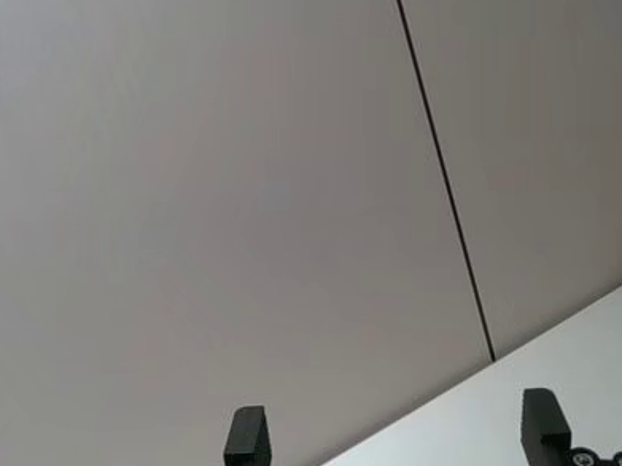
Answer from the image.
What's the depth of pixel <447, 215> in this frame?
Answer: 55.0 cm.
I want to know how far pixel <384, 80> is from the camera.
Answer: 50.3 cm.
Depth of pixel <285, 70> from the viewer?
Answer: 47.1 cm.
If I'm looking through this camera, how far away is pixel <361, 280>?
Answer: 52.6 cm.
How far off is pixel <450, 301> from whoever took this picture?
Answer: 56.7 cm.
What's the length of the vector from pixel <384, 80> to pixel <361, 280>?
Answer: 16.6 cm.
Let me know how far beyond pixel <70, 58> pixel <516, 24> sits along the viewing direction.
Answer: 12.6 cm.
Distance from pixel <450, 301> to pixel <285, 70>?
Answer: 25.4 cm.
